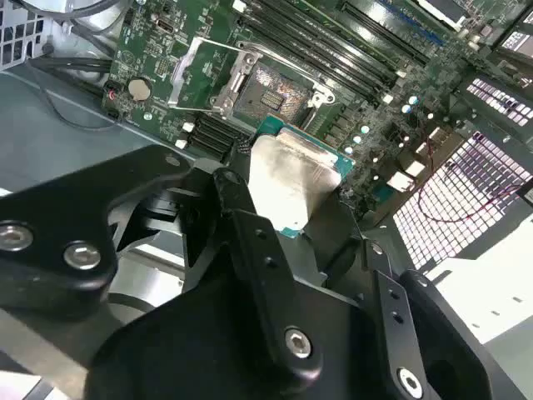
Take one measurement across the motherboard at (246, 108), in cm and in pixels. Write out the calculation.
Actual span: about 33.1 cm
Edge pixels: (104, 108), (450, 108)
Span in pixels = 450 - 104 = 346 px
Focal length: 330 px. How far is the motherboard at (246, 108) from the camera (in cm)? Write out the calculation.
Distance = focal length * actual span / span in pixels = 330 * 33.1 / 346 = 31.6 cm
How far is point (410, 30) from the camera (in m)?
0.272
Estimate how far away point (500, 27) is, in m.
0.265
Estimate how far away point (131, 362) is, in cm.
5.4
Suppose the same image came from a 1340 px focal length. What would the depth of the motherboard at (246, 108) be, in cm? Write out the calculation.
Distance = focal length * actual span / span in pixels = 1340 * 33.1 / 346 = 128.2 cm
